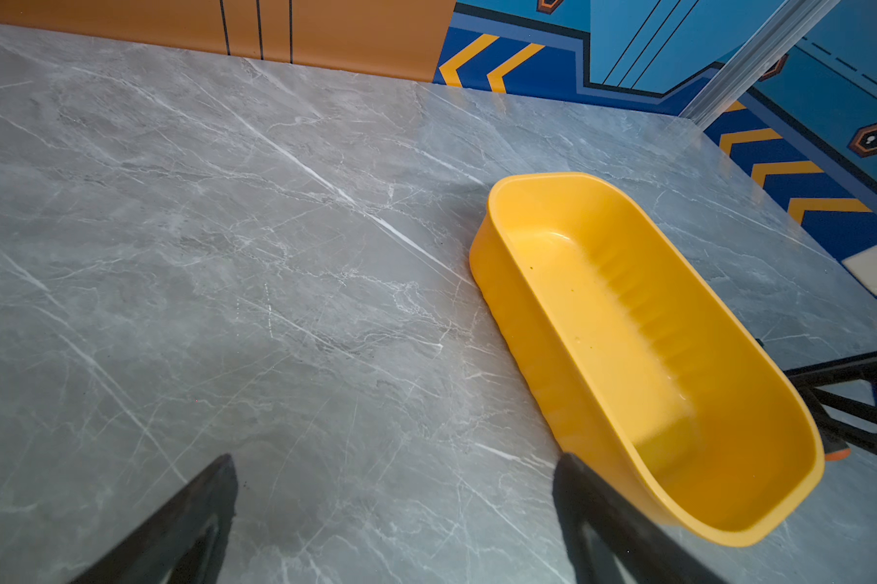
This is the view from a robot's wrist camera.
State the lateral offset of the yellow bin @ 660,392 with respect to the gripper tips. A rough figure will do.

right: 9 in

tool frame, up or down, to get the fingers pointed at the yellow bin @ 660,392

down

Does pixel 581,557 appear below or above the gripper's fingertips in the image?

below

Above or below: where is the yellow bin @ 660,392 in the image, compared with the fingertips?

above

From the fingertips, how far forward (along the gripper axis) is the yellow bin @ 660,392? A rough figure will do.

6 in

